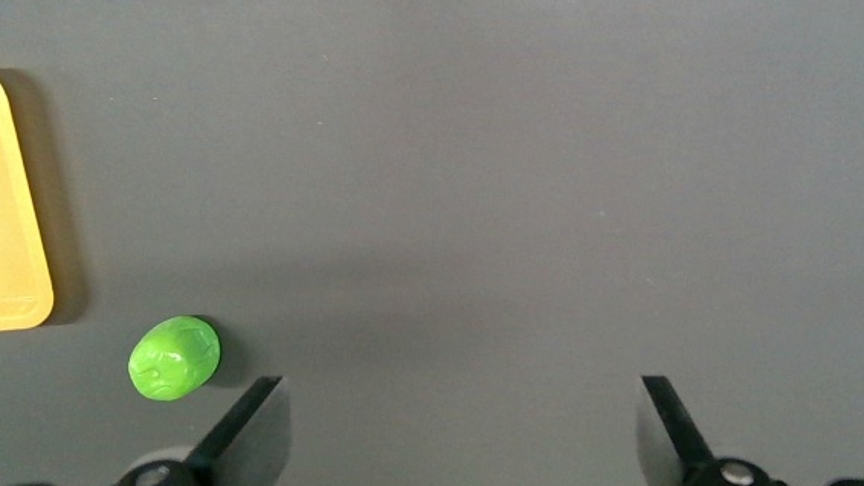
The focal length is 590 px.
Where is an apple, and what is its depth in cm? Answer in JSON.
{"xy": [174, 358], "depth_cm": 56.5}
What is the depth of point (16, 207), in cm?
59.8
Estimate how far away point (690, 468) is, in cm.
11.2
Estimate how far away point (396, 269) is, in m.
0.609
